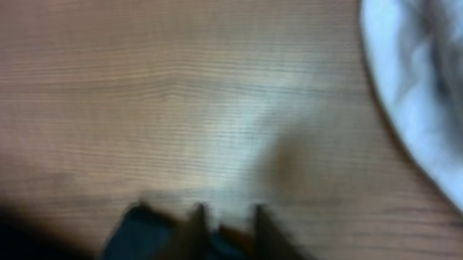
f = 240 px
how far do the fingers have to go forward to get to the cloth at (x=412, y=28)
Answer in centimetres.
9.5
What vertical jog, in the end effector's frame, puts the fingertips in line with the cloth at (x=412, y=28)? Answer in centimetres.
up 6.8
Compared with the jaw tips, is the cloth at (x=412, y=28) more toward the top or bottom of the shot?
top
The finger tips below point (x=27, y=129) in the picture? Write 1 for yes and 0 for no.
1
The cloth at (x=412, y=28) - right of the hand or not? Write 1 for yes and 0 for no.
1
